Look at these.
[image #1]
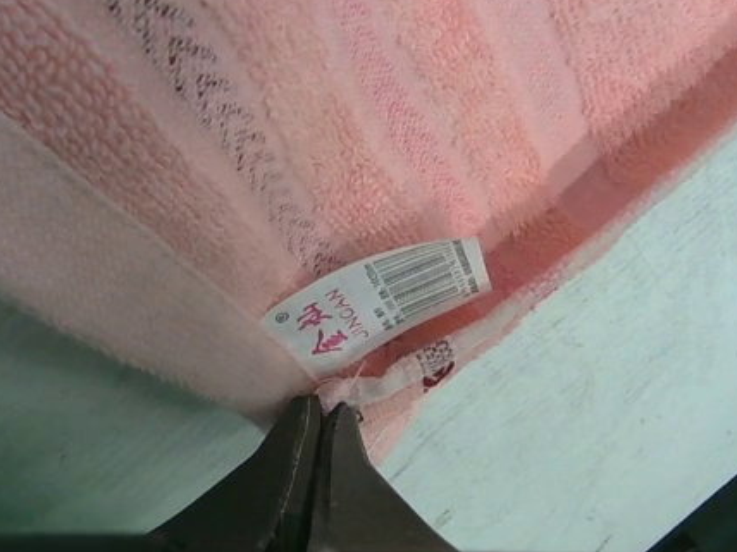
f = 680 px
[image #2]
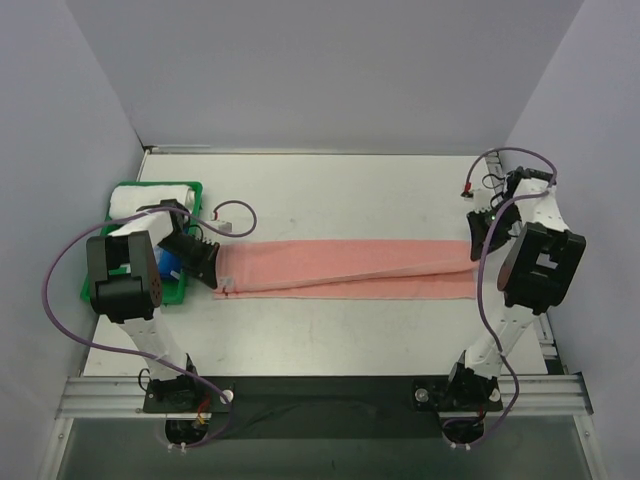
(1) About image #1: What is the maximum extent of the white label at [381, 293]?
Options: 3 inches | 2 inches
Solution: 2 inches
